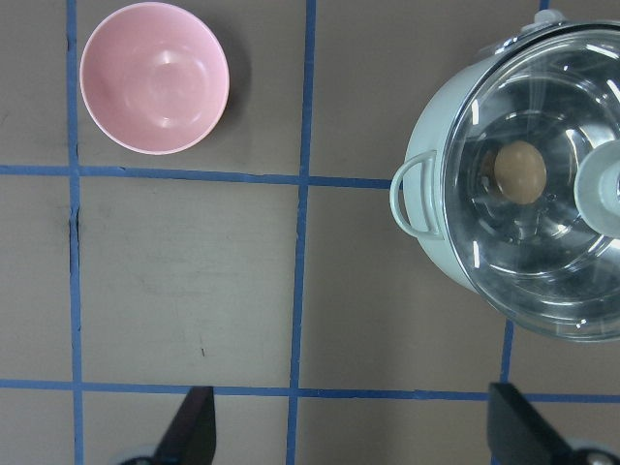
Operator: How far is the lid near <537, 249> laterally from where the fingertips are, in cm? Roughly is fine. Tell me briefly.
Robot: Roughly 21 cm right for the lid near <537, 249>.
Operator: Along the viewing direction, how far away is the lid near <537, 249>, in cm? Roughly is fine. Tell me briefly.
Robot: 44 cm, roughly.
